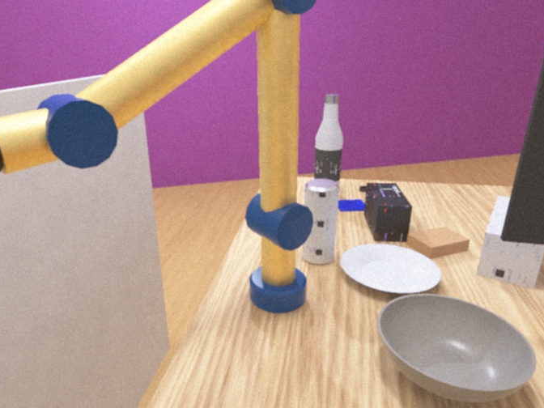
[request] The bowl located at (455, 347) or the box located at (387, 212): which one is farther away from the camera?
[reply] box
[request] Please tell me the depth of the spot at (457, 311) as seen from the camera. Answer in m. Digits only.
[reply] 0.504
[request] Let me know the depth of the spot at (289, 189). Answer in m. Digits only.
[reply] 0.498
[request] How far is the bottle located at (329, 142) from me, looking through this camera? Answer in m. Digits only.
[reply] 0.898
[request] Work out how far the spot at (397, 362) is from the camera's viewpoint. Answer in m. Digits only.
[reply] 0.417
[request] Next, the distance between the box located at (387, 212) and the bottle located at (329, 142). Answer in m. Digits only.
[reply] 0.240
